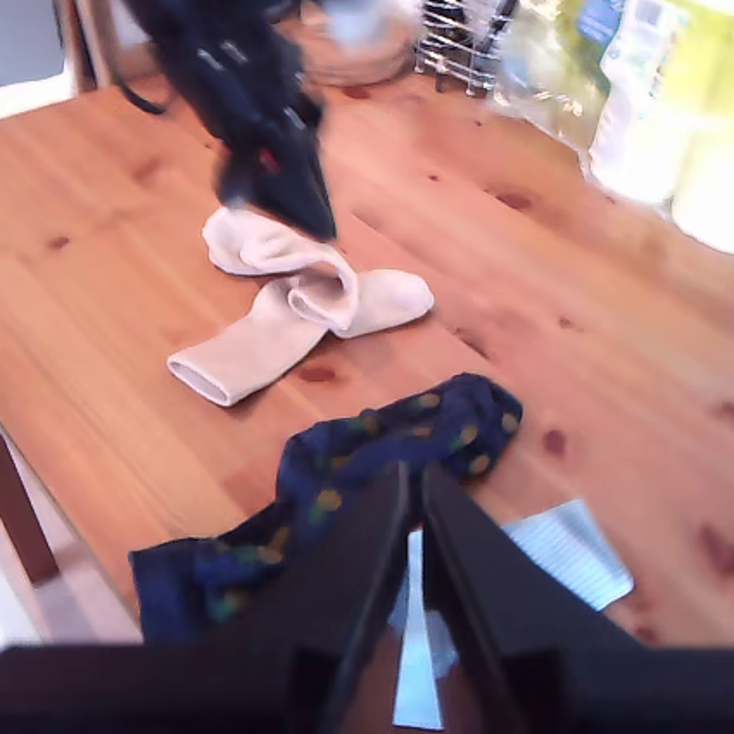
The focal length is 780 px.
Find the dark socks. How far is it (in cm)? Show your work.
Location: (358, 465)
Opposite edges: (138, 597), (505, 389)
Size in the image = sqrt((505 - 138)**2 + (597 - 389)**2) = 422 px
Actual size ~ 28.3 cm
Distance from the camera = focal length * actual size / size in the image = 780 * 28.3 / 422 = 52.3 cm
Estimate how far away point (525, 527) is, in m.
0.492
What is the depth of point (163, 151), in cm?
83.7
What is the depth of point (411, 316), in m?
0.652
